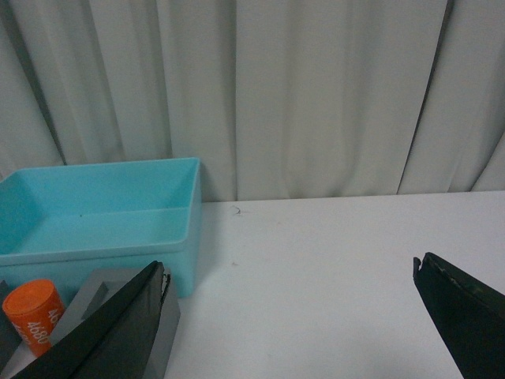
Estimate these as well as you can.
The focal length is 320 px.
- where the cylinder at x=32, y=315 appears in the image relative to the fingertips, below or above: below
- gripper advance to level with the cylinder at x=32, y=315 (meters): 0.13
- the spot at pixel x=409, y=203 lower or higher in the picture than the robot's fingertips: higher
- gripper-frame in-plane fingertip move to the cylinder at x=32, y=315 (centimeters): 23 to the left; 19 down
